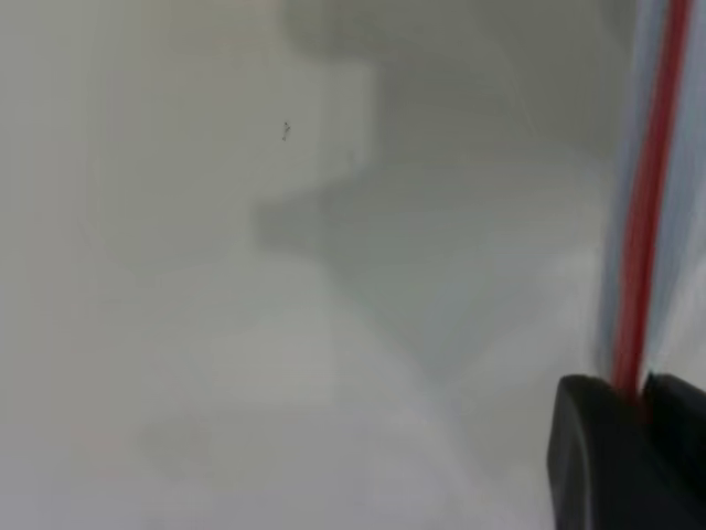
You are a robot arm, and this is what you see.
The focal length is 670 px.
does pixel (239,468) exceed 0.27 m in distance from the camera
Yes
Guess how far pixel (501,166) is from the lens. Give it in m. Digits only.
0.285
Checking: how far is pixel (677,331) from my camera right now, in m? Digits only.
0.305
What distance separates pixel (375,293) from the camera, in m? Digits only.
0.305
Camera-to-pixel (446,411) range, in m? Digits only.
0.323
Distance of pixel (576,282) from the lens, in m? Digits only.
0.301
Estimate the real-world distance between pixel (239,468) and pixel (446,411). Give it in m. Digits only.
0.106
